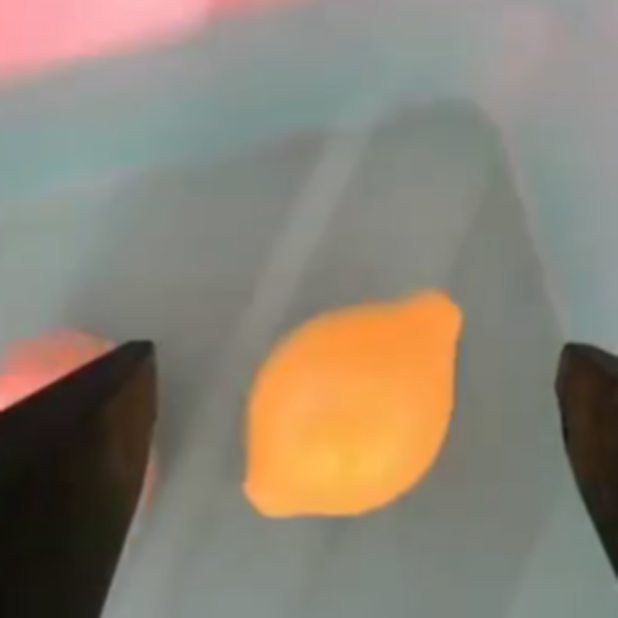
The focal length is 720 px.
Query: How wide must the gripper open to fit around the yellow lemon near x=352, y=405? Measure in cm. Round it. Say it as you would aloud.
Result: Four centimetres
